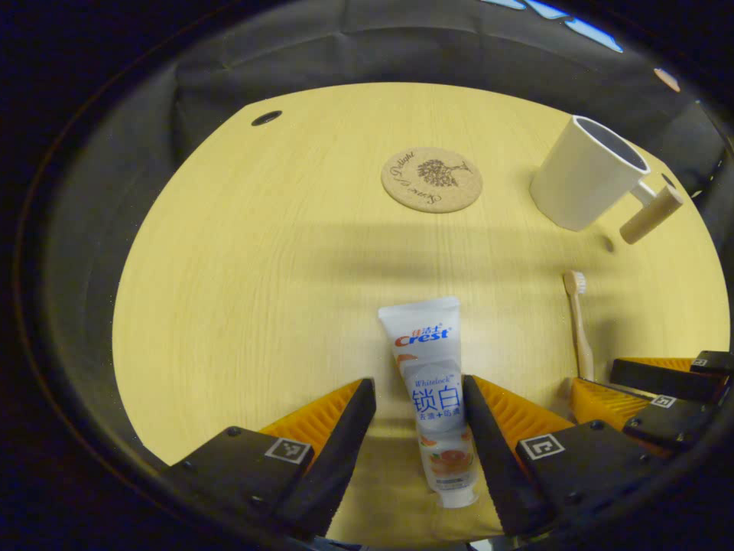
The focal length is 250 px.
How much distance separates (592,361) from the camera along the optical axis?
114 mm

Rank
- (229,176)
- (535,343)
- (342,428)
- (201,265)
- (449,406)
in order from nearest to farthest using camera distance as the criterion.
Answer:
1. (342,428)
2. (449,406)
3. (535,343)
4. (201,265)
5. (229,176)

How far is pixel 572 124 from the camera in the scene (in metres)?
0.09

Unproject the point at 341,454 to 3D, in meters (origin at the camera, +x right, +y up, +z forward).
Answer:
(-0.014, -0.080, 0.072)

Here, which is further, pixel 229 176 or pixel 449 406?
pixel 229 176

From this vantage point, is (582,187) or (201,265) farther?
(201,265)

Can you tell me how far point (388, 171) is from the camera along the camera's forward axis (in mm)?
192

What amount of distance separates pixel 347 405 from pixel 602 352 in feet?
0.65

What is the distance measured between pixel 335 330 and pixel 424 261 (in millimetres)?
79

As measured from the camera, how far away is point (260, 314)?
162 mm

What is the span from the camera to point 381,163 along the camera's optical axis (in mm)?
200

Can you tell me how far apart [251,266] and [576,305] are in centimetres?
25.1

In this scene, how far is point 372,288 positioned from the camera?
0.522 feet

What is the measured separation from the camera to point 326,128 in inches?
9.18

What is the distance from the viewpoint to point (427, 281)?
0.16 meters

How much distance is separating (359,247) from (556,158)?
0.585 feet

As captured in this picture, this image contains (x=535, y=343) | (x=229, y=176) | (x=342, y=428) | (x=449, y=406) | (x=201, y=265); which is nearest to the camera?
(x=342, y=428)

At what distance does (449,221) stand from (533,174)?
0.12 m

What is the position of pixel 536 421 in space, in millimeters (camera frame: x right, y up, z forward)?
(66, -69, 65)

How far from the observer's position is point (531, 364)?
0.13 metres

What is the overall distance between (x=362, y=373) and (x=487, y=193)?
0.606ft

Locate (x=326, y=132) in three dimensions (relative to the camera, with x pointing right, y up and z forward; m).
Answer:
(-0.053, 0.180, 0.229)
